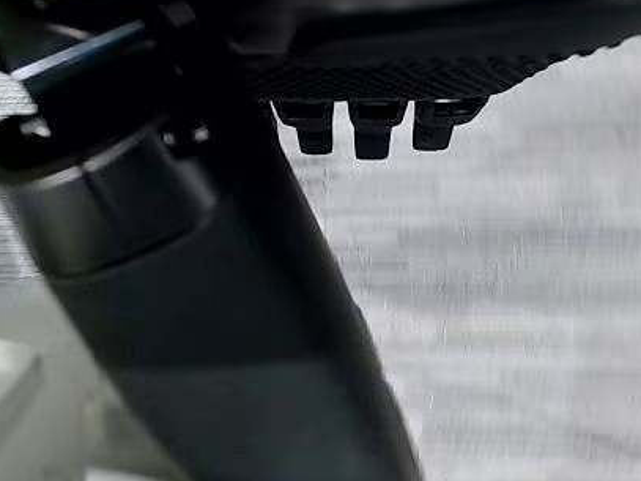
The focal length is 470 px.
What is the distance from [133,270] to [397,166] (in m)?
0.531

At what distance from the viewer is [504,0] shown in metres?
0.053

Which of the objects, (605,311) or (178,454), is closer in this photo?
(178,454)

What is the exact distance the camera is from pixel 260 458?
8.2cm

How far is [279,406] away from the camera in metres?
0.076

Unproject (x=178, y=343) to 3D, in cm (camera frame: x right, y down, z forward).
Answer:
(-2.0, 1.4, 6.8)

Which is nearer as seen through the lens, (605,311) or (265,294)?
(265,294)

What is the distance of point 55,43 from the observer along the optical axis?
0.057 metres

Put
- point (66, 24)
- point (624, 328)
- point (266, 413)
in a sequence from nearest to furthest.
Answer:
1. point (66, 24)
2. point (266, 413)
3. point (624, 328)

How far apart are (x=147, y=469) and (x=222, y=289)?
0.219 ft

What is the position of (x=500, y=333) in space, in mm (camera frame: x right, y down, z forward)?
(218, 112, 566)

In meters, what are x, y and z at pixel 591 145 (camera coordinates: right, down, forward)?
(0.319, -0.112, 0.548)

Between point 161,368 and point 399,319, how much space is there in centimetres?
52.3

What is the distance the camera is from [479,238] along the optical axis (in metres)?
0.563

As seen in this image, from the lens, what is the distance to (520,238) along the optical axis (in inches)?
22.00

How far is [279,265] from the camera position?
0.066 meters

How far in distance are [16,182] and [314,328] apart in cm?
4.2

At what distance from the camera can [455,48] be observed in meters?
0.060

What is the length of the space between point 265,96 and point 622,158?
1.958ft

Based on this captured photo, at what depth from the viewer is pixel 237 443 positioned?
0.079 metres

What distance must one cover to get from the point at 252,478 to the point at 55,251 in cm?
5.1

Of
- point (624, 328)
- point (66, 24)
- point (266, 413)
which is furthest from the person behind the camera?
point (624, 328)
